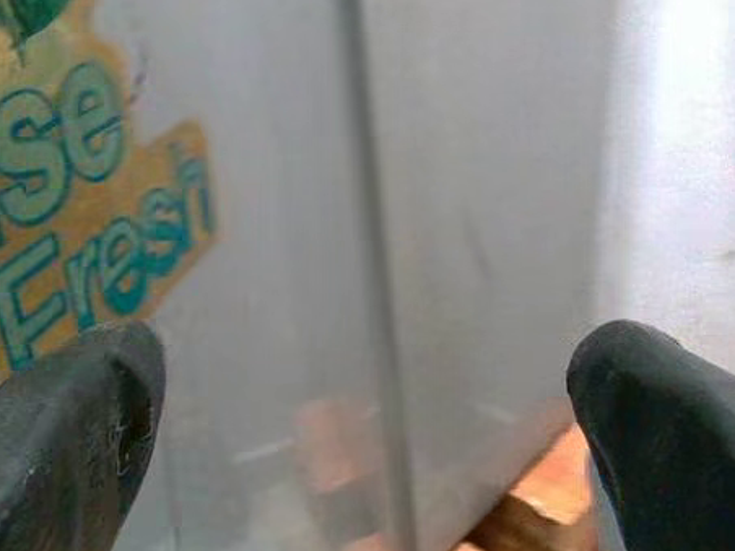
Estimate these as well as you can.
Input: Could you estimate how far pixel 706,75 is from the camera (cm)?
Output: Approximately 69.0 cm.
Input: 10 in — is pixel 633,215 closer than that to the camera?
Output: No.
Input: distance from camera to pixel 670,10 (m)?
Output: Somewhere near 0.687 m.
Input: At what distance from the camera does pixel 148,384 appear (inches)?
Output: Around 3.5 in.
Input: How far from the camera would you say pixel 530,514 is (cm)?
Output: 79.6 cm.
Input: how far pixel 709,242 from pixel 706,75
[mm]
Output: Best guess: 182 mm.
